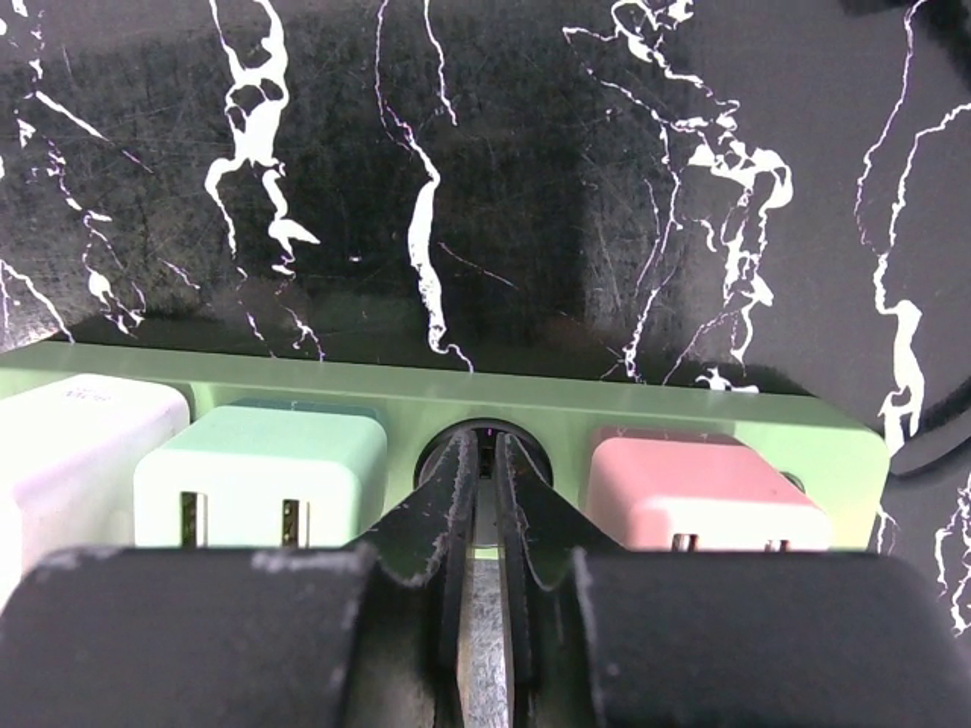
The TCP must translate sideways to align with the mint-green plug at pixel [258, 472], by 3.9 cm to the left.
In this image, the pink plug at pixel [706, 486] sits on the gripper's right.
